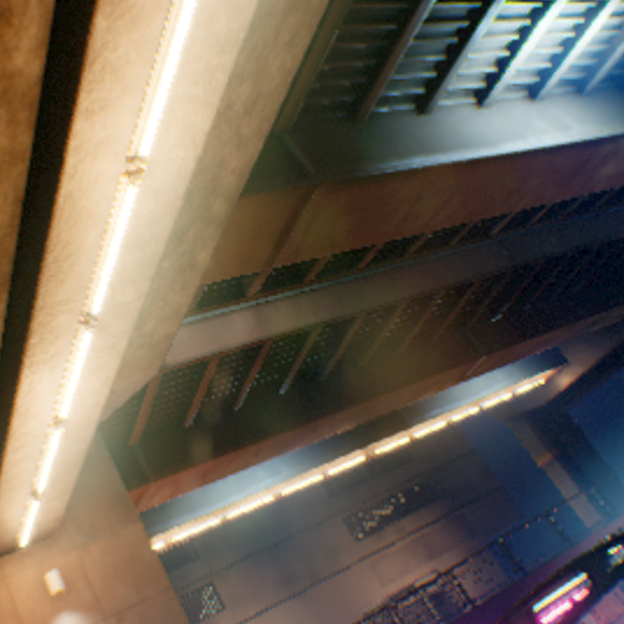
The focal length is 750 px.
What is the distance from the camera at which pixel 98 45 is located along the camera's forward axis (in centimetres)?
562

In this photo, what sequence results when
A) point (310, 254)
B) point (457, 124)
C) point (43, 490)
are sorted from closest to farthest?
point (43, 490)
point (310, 254)
point (457, 124)

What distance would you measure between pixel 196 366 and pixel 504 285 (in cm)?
1360

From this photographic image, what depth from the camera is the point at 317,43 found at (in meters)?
11.3

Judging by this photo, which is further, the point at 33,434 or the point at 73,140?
the point at 33,434

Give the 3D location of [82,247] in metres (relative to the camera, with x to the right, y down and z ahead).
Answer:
(-2.42, -0.67, 7.53)

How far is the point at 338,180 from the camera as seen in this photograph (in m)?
12.4

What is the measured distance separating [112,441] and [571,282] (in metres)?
21.3

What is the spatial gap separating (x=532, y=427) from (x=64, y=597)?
3303 cm

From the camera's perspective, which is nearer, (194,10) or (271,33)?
(194,10)

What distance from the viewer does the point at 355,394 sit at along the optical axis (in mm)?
24820

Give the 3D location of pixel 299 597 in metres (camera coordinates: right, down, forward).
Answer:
(-0.96, 16.27, 42.74)

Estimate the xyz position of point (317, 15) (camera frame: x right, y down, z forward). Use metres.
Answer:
(0.02, -3.04, 7.70)

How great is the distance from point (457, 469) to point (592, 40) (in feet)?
133

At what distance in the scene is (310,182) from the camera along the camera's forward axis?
39.6ft

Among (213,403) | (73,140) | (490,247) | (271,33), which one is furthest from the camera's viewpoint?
(490,247)

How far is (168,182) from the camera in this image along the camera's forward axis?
7.48 metres

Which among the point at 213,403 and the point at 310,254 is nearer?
the point at 310,254

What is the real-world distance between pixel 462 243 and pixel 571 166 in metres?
5.03

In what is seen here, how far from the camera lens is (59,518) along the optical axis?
13.8m

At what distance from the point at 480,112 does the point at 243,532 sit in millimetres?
33583

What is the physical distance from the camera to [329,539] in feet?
150

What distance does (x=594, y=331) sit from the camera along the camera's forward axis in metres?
37.7
